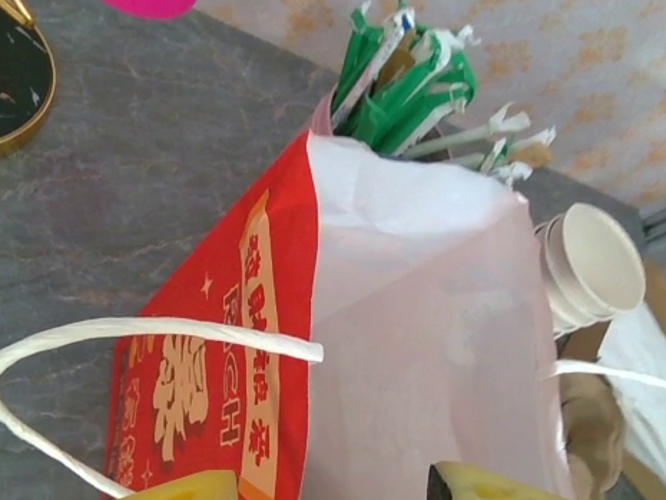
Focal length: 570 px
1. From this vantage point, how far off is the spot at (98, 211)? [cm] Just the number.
42.1
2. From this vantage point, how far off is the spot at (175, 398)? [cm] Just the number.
25.3
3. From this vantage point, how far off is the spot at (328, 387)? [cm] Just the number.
34.4
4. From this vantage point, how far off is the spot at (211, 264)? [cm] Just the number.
24.4
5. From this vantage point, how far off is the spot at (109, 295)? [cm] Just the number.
39.9
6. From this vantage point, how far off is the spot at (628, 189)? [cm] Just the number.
82.1
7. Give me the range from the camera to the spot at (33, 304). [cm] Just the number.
37.1
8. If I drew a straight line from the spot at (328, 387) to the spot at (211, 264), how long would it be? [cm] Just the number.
13.6
